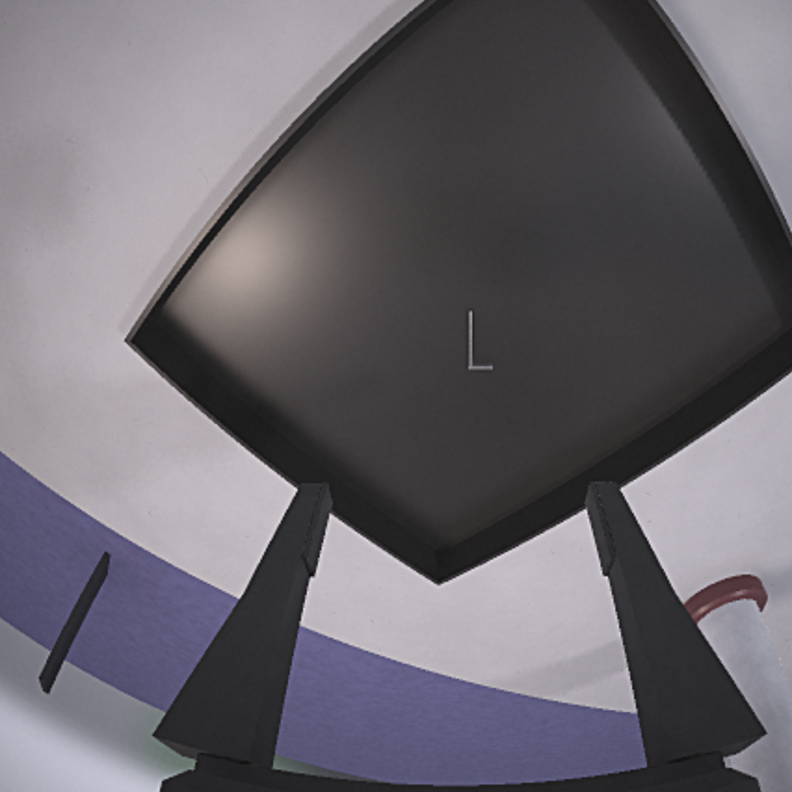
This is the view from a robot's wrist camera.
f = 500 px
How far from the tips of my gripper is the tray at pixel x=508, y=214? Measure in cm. 13 centimetres
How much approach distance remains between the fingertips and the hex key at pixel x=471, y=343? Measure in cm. 11 centimetres
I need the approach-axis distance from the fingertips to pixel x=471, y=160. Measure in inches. 5 inches
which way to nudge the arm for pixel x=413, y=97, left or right left
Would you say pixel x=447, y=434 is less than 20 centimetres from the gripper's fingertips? yes
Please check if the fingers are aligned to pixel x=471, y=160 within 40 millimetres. no
